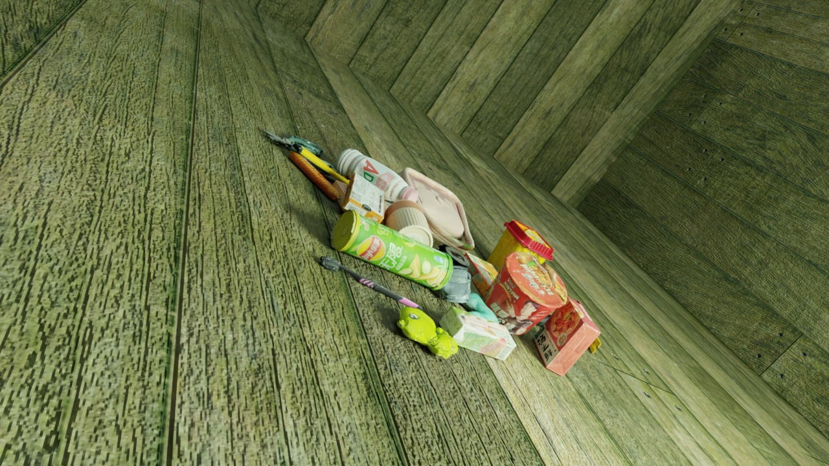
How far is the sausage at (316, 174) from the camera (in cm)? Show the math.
Edge pixels: (291, 152), (338, 199)
Actual span across the line of sight ≈ 13.2 cm
Span in the image = √((338 - 291)² + (199 - 152)²) = 66 px
Focal length ≈ 590 px
Distance = focal length × actual span / span in the image = 590 × 13.2 / 66 = 118.0 cm
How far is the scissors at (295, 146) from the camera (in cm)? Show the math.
Edge pixels: (263, 131), (333, 166)
Actual span across the line of sight ≈ 16.6 cm
Span in the image = √((333 - 263)² + (166 - 131)²) = 78 px
Distance = focal length × actual span / span in the image = 590 × 16.6 / 78 = 125.6 cm
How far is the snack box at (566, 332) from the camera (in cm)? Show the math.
Edge pixels: (587, 312), (542, 362)
Actual span across the line of sight ≈ 12.8 cm
Span in the image = √((587 - 542)² + (362 - 312)²) = 67 px
Distance = focal length × actual span / span in the image = 590 × 12.8 / 67 = 112.7 cm
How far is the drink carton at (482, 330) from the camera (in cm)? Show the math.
Edge pixels: (440, 320), (514, 349)
Actual span across the line of sight ≈ 12.9 cm
Span in the image = √((514 - 440)² + (349 - 320)²) = 79 px
Distance = focal length × actual span / span in the image = 590 × 12.9 / 79 = 96.3 cm
